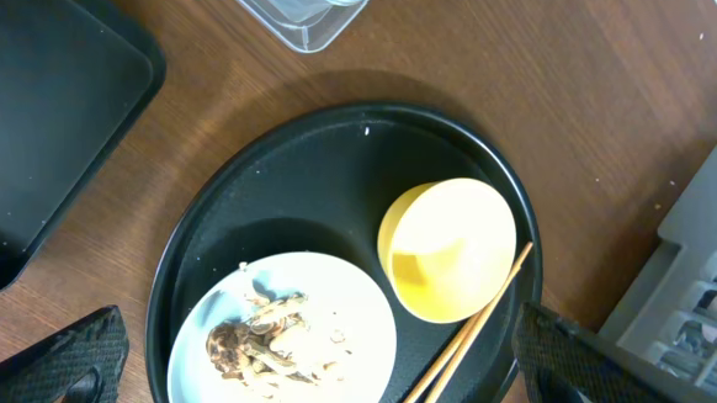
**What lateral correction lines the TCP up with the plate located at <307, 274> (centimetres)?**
left by 1.5

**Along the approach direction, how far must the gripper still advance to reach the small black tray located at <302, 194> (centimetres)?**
21.6

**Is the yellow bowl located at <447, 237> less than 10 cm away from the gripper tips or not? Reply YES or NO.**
NO

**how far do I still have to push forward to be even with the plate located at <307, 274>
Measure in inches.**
7.6

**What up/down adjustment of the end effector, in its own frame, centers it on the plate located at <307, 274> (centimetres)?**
down by 13.8

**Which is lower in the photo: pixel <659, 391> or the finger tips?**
pixel <659, 391>

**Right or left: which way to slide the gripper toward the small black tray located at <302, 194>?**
left

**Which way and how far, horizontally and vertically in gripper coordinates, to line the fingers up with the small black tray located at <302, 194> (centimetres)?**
left by 1.9, down by 7.7

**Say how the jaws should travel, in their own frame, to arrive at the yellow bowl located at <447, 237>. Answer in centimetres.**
right by 11.3, down by 13.5, forward by 24.2

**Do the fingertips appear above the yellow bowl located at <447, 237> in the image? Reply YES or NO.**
NO

